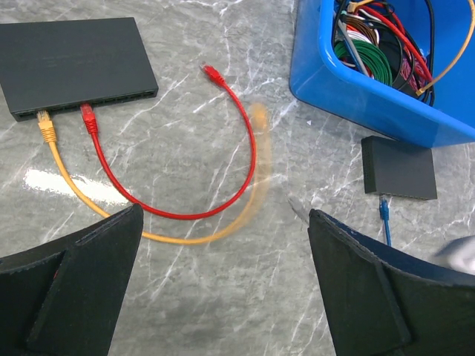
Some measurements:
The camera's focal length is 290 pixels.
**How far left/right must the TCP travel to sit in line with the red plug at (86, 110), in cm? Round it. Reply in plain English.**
To be in line with the red plug at (86, 110), the fingertips should slide 17 centimetres left.

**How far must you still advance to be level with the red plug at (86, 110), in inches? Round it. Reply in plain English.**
In the pointing direction, the distance still to close between the jaws and the red plug at (86, 110) is 7 inches.

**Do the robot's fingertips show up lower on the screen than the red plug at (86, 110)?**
Yes.

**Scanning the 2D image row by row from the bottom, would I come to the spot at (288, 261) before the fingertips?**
Yes.

